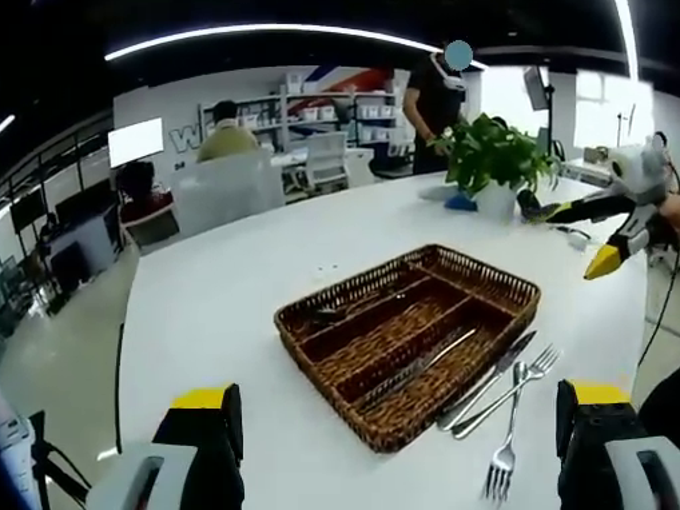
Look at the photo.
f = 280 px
Say the depth of the spoon at (325, 313). Measure in millimeters. No need to be exact. Reply in plain English.
Answer:
Looks like 435 millimeters.
Which one is closer up, the potted plant at (496, 159) or the white chair at (229, 186)? Reply in plain English.
Answer:
Pretty sure it's the potted plant.
What depth would a depth sensor at the camera report for the knife at (422, 366) in millimeters? No need to be exact. Reply in plain English.
Answer:
The depth is 330 millimeters.
Which of the point at (568, 67) and the point at (369, 99) is the camera farther from? Reply in plain English.
Answer:
The point at (369, 99) is deeper.
whether the point at (373, 136) is farther from the viewer than the point at (273, 178)
Answer:
yes
Out of the point at (377, 162) and the point at (310, 306), which one is the farther away? Reply in plain English.
Answer:
The point at (377, 162) is more distant.
Could you estimate how far the point at (261, 119) is from the camera in millimeters? No need to be exact. Reply in plain English.
Answer:
Somewhere near 4735 millimeters.
